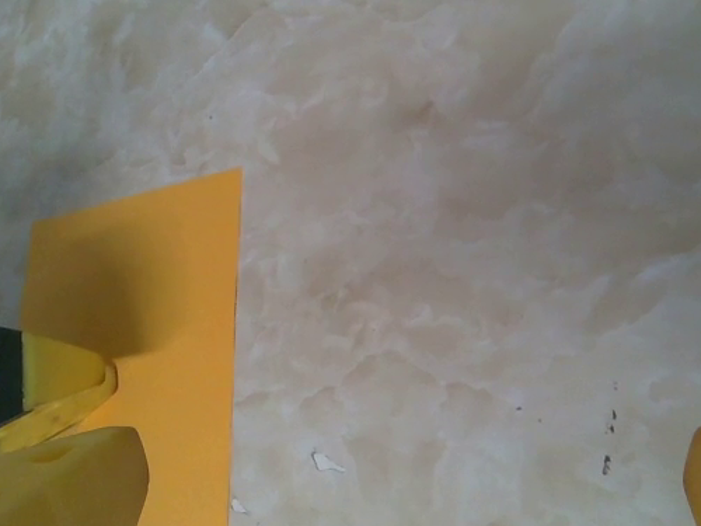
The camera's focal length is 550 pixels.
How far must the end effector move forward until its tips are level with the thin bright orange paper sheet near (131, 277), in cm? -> 20.5
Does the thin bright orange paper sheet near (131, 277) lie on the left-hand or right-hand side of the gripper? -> left
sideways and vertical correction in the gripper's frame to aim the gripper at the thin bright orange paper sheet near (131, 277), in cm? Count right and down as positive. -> (-16.0, 7.8)
